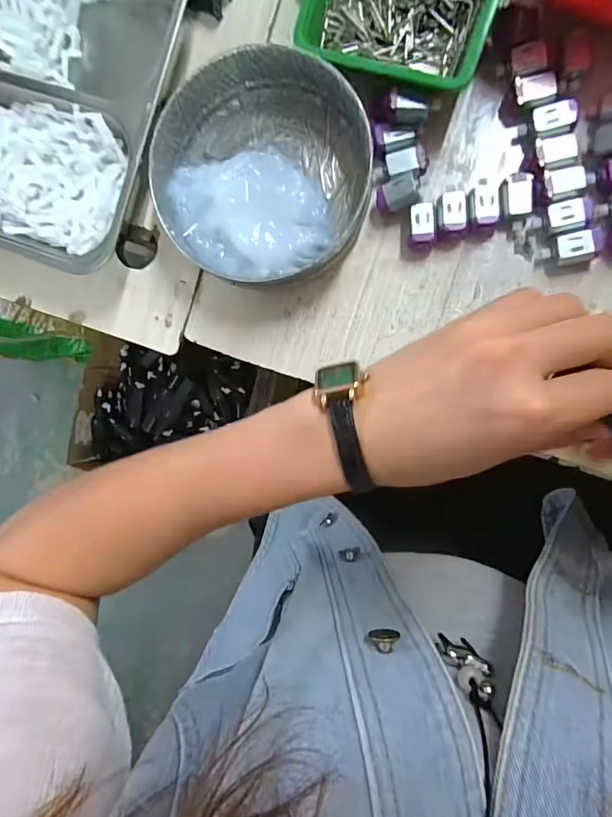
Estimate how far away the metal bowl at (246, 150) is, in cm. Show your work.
Edges: (260, 44), (260, 286)
Physical size ≈ 16.0 cm
Size in pixels = 286 − 44 = 242 px
Focal length ≈ 460 px
Distance from the camera = focal length × physical size ÷ size in pixels = 460 × 16.0 ÷ 242 = 30.4 cm
